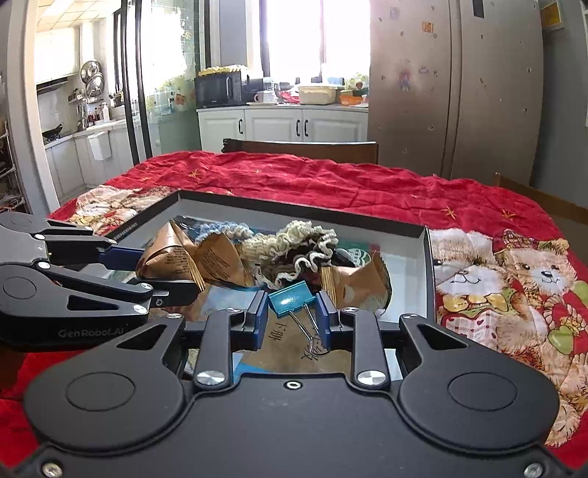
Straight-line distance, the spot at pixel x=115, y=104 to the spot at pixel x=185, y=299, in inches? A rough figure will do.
That's roughly 155in.
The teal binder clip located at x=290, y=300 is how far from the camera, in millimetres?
Roughly 146mm.
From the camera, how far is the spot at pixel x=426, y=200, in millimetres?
Somewhere near 397mm.
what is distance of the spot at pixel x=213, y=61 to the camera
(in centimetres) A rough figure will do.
The depth is 205cm.
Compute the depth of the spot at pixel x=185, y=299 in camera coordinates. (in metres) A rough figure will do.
0.17m, roughly.
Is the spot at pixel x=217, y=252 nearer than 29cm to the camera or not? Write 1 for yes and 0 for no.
1
